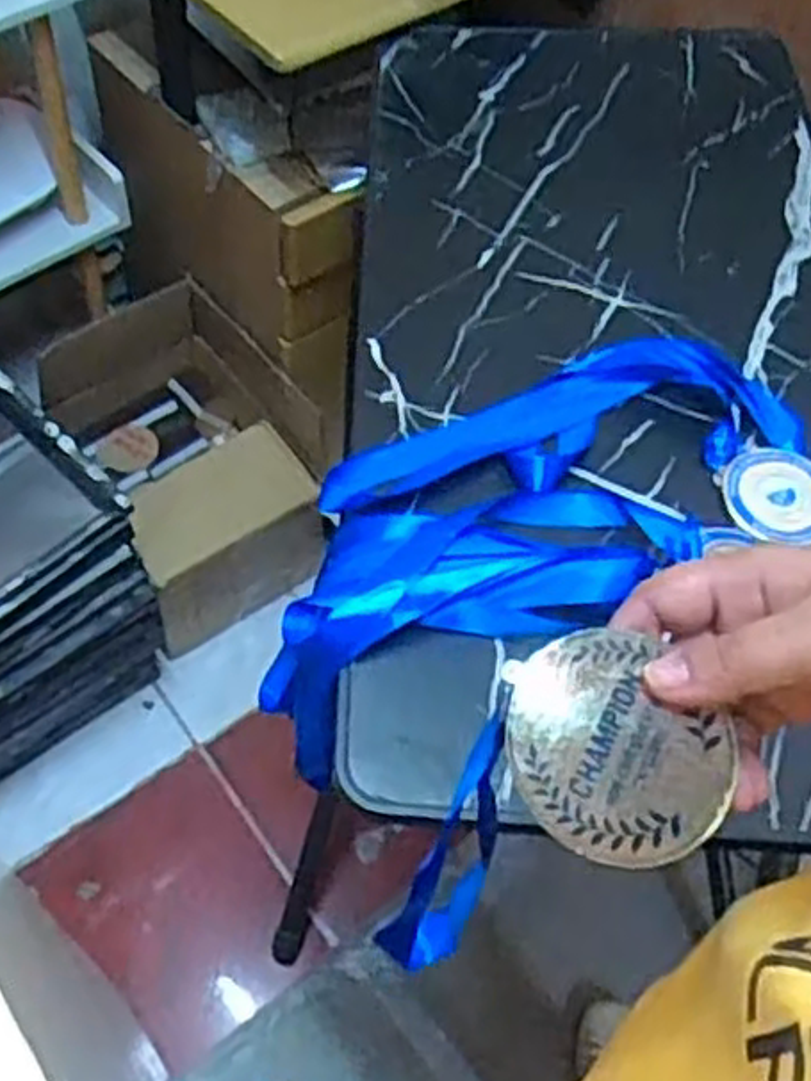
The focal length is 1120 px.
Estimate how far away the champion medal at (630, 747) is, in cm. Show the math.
Edge pixels: (621, 630), (621, 871)
True size ≈ 8.1 cm
Apparent size = 871 - 630 = 241 px
Depth = focal length × true size / apparent size = 1120 × 8.1 / 241 = 37.6 cm
